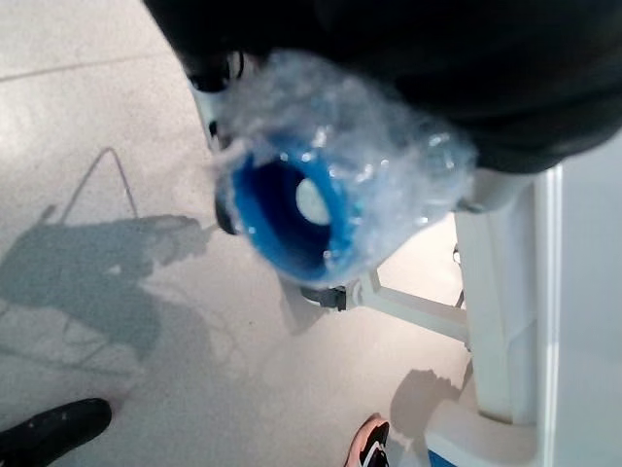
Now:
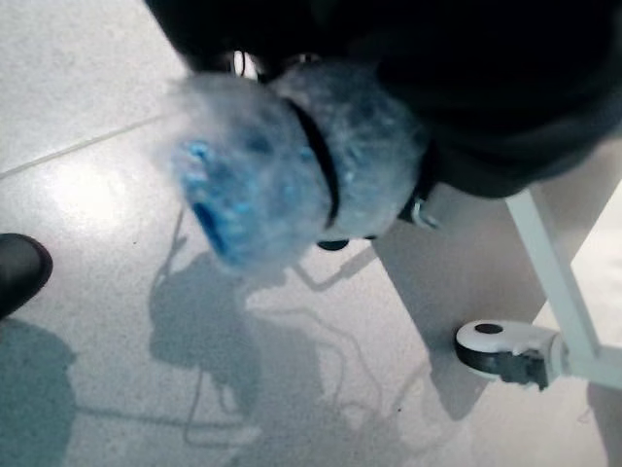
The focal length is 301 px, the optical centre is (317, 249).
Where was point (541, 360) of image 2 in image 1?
[344, 292]
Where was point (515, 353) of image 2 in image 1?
[330, 287]
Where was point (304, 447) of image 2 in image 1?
[172, 340]
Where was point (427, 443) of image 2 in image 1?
[270, 348]
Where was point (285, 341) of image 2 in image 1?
[164, 263]
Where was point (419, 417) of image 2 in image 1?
[267, 331]
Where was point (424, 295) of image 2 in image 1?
hidden
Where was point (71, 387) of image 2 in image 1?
out of view
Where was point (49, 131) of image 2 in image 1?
out of view
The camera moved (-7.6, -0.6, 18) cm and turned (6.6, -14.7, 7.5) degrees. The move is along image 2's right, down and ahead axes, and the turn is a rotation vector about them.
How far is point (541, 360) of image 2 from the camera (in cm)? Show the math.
Same point in image 1: (344, 292)
Lens distortion: small
With the camera's turn undone = (344, 292) rotated by (-6.6, 14.7, -7.5) degrees = (435, 322)
Disparity in x = 435 - 541 = -106 px
Pixels from centre = 435 - 317 = 118 px
Depth = (focal length × move right - pixels from centre × move ahead) / disparity = (301 × (-7.6) - 118 × 18) / (-106) = (-2287.6 - 2124) / (-106) = -4411.6 / (-106) = 41.6 cm
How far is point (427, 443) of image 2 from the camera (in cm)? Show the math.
Same point in image 1: (270, 348)
Lens distortion: small
With the camera's turn undone = (270, 348) rotated by (-6.6, 14.7, -7.5) degrees = (364, 388)
Disparity in x = 364 - 427 = -63 px
Pixels from centre = 364 - 317 = 47 px
Depth = (focal length × move right - pixels from centre × move ahead) / disparity = (301 × (-7.6) - 47 × 18) / (-63) = (-2287.6 - 846) / (-63) = -3133.6 / (-63) = 49.7 cm
